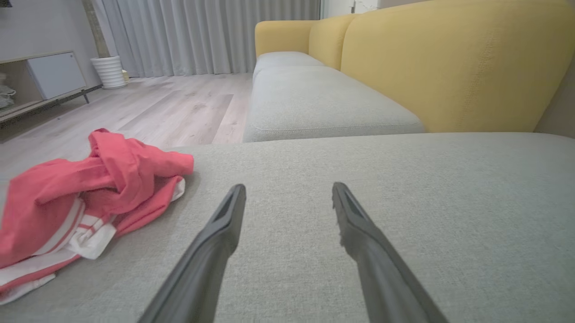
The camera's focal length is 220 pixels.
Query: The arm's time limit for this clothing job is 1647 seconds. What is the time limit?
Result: 1647 seconds
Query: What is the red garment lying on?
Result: It is lying on the grey sofa seat.
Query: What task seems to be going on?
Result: The gripper seems to be about to pick up or tidy the clothing on the sofa.
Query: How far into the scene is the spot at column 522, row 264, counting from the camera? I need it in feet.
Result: Maybe 0.7 feet.
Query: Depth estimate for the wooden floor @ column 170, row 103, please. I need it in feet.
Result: I'd estimate 7.0 feet.
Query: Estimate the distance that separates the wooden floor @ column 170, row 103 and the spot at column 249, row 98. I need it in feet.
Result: ~2.5 feet
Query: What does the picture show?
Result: A gripper is over a grey sofa seat with a crumpled red and white garment on it, in a room with yellow sofa backs, a pale wooden floor and grey curtains.
